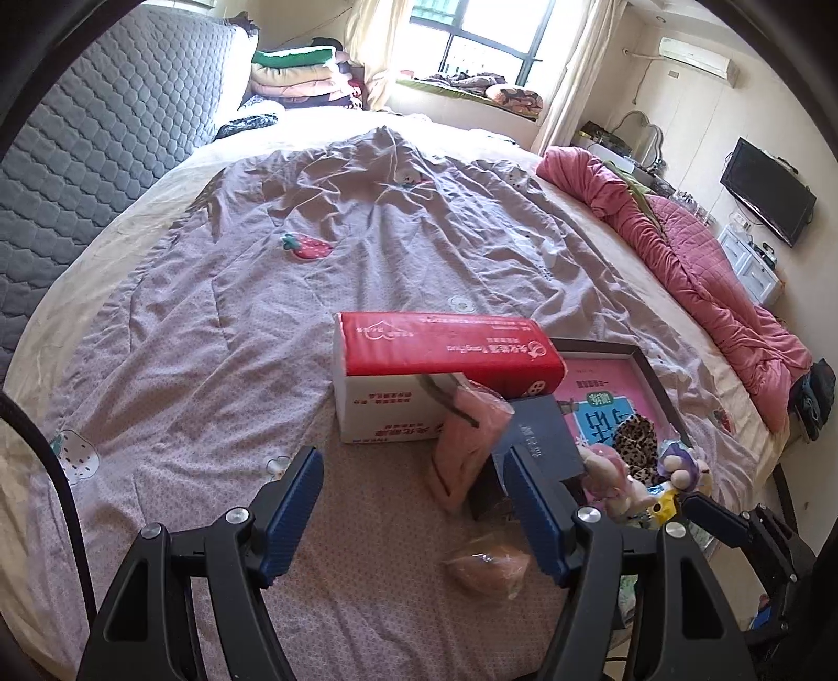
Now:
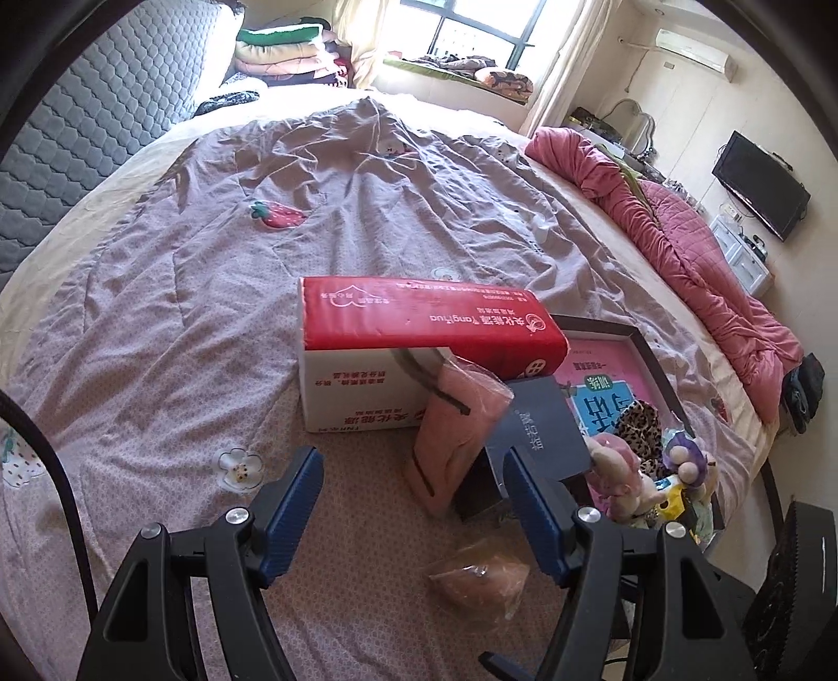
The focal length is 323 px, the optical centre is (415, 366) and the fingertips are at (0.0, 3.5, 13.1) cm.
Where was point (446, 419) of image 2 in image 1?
[460, 431]
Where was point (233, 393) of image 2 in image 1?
[277, 409]
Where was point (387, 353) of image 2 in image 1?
[413, 378]
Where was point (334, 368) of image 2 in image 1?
[369, 390]
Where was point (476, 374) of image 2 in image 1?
[484, 394]
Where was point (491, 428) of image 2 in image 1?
[495, 439]
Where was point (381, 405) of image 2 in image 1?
[406, 420]
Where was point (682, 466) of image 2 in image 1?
[674, 473]
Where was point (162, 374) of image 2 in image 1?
[211, 391]
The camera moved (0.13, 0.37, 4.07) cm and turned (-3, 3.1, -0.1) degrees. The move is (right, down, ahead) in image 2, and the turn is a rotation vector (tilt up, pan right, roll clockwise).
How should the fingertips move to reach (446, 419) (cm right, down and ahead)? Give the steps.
Same point in image 1: (460, 431)
Lens distortion: small
Without the rotation = (460, 431) rotated by (3, -3.1, 0.1) degrees = (442, 413)
Parallax in y = 413 - 419 = -6 px, too small to triangulate
Estimated depth: about 17.0 cm
Right of the camera = (x - centre x) * depth / focal length = (446 - 415) * 17.0 / 323 = 1.6 cm
Down from the camera = (y - centre y) * depth / focal length = (419 - 366) * 17.0 / 323 = 2.8 cm
From the fingertips = (right, down, depth) - fingertips = (1.6, 2.8, 17.0) - (0.0, 3.5, 13.1) = (1.6, -0.7, 3.9) cm
Between the fingers? no
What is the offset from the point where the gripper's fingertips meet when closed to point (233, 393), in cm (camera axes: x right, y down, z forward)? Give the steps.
Same point in image 1: (277, 409)
Lens distortion: too large to triangulate
Estimated depth: about 20.0 cm
Right of the camera: about -12.8 cm
Down from the camera: about 1.9 cm
From the fingertips = (right, down, depth) - fingertips = (-12.8, 1.9, 20.0) - (0.0, 3.5, 13.1) = (-12.8, -1.6, 6.9) cm
Between the fingers? no
